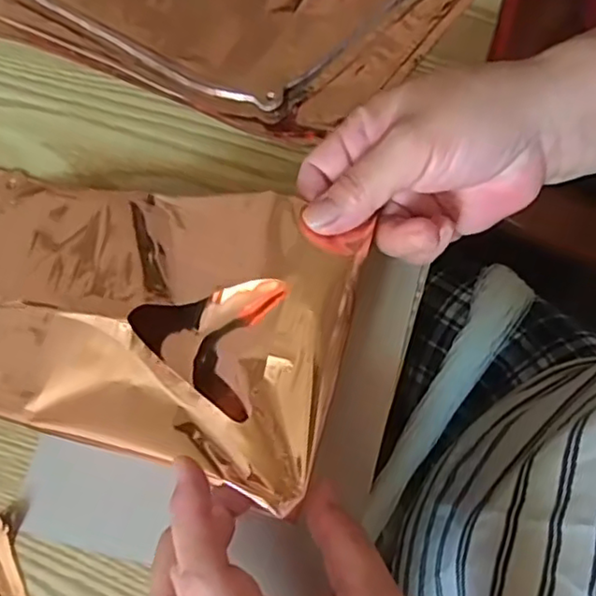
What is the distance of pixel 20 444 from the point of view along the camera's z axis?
323 millimetres

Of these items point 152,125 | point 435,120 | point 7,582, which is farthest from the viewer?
point 152,125

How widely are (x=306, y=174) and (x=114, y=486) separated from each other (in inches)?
6.93

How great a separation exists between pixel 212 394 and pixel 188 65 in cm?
20.1

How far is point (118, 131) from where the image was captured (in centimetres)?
37.9

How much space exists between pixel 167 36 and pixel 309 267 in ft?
0.63

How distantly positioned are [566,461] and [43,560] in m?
0.26

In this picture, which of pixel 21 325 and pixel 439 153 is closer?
pixel 439 153

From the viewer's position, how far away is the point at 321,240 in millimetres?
286

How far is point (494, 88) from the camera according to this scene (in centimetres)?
26.5

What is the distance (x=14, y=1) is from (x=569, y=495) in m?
0.42

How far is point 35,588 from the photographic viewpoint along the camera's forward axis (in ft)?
0.98

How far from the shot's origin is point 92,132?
37.9 centimetres

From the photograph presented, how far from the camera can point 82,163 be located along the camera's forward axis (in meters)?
0.37

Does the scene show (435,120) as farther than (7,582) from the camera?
No

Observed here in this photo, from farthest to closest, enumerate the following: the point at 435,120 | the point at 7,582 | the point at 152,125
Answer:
1. the point at 152,125
2. the point at 7,582
3. the point at 435,120

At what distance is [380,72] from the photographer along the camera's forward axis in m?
0.38

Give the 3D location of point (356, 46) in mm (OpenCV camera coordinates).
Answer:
(34, -143, 384)

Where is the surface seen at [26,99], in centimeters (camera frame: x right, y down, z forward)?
(-15.5, -11.1, 38.6)

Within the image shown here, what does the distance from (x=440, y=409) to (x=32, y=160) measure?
0.35 metres

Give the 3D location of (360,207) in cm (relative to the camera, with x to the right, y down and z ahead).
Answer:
(2.7, -3.7, 27.9)

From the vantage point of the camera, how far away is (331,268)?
28.0cm
